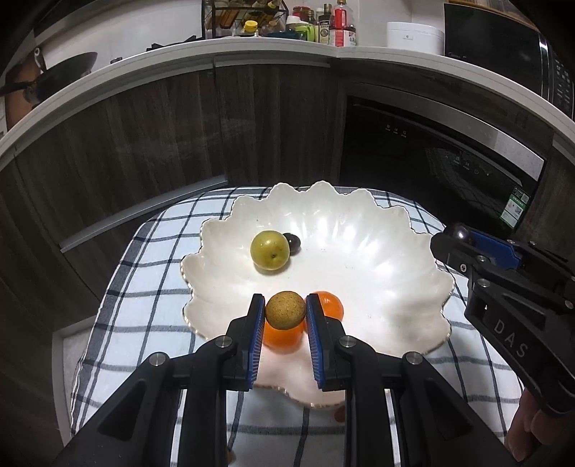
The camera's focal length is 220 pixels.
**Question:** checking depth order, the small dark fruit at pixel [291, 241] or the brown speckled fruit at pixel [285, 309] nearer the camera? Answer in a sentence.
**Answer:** Checking the small dark fruit at pixel [291, 241] against the brown speckled fruit at pixel [285, 309], the one with less depth is the brown speckled fruit.

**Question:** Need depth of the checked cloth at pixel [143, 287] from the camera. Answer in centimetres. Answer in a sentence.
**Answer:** In camera coordinates, the checked cloth at pixel [143, 287] has a depth of 25.6 centimetres.

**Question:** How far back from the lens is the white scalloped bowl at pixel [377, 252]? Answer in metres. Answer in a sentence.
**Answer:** The white scalloped bowl at pixel [377, 252] sits 0.287 metres from the camera.

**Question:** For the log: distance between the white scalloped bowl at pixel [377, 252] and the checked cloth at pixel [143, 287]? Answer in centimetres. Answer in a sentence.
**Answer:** The direct distance between the white scalloped bowl at pixel [377, 252] and the checked cloth at pixel [143, 287] works out to 32.7 centimetres.

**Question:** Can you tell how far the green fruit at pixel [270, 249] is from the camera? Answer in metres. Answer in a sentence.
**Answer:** Looking through the camera, the green fruit at pixel [270, 249] is about 0.254 metres away.

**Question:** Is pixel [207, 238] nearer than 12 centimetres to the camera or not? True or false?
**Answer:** false

